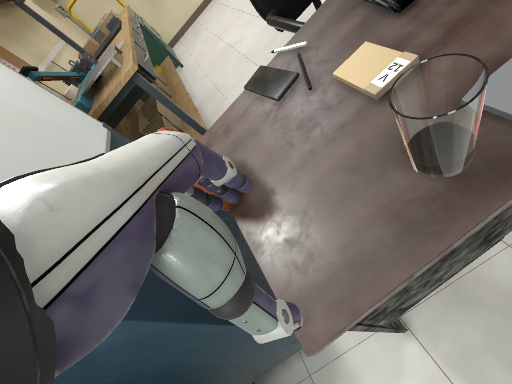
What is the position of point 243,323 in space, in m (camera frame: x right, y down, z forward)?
(-0.006, 0.058, 0.107)

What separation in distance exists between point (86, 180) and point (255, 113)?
51.6 centimetres

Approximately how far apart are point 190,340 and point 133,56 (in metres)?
1.262

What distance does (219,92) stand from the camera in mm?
2361

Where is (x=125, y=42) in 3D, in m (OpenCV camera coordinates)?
(-0.799, -0.915, 1.485)

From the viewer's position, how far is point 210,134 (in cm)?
62.5

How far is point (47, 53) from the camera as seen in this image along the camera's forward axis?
2.121 metres

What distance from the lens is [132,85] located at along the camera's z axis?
114.7 centimetres

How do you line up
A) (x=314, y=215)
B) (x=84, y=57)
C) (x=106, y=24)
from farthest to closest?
1. (x=106, y=24)
2. (x=84, y=57)
3. (x=314, y=215)

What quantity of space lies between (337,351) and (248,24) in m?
2.997

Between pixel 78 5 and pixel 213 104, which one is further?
pixel 78 5

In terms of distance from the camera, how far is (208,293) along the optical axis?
0.089m

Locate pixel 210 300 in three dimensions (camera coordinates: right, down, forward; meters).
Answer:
(-0.017, 0.041, 0.091)

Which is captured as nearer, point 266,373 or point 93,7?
point 266,373

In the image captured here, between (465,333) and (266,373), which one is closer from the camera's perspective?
(465,333)

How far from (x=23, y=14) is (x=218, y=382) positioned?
11.304 ft

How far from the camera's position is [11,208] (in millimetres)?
51

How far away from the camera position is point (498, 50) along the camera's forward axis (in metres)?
0.297

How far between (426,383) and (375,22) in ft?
3.205

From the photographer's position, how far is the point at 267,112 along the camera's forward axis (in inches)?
20.51

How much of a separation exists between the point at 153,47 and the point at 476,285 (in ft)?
12.807

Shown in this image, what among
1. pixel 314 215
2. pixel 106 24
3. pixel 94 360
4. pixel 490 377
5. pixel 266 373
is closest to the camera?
pixel 314 215

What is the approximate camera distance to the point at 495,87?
27.1 cm
